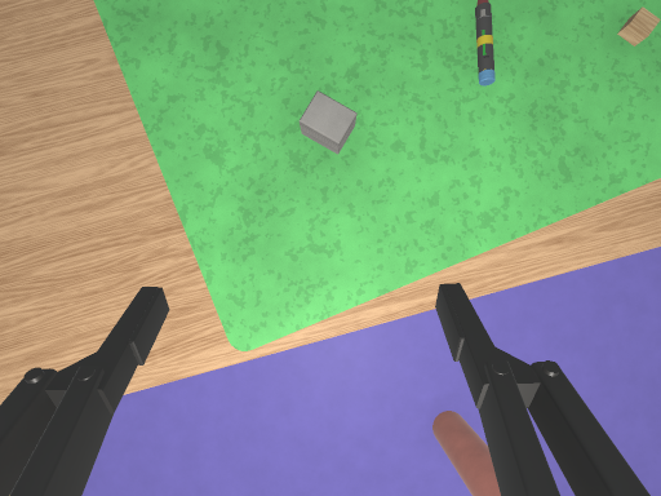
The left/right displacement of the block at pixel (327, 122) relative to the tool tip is 1 centimetre right.
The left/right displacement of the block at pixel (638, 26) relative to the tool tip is 31 centimetres right.
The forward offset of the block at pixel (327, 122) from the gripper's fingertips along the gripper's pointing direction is 24 centimetres.
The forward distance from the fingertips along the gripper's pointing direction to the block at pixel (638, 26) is 31 centimetres.
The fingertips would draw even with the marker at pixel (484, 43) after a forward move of 31 centimetres.
